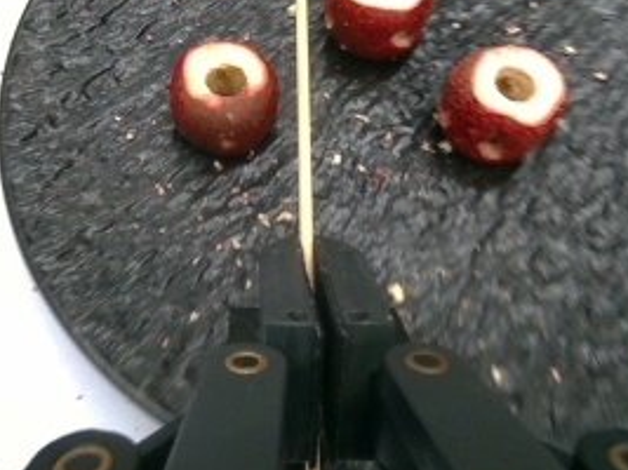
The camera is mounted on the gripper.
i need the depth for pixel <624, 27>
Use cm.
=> around 16.6 cm
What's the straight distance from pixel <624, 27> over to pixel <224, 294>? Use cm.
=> around 14.4 cm
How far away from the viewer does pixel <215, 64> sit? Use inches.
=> around 5.2 in
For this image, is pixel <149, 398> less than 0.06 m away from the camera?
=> no
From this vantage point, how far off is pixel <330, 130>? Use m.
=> around 0.149 m
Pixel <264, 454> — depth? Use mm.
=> around 54 mm
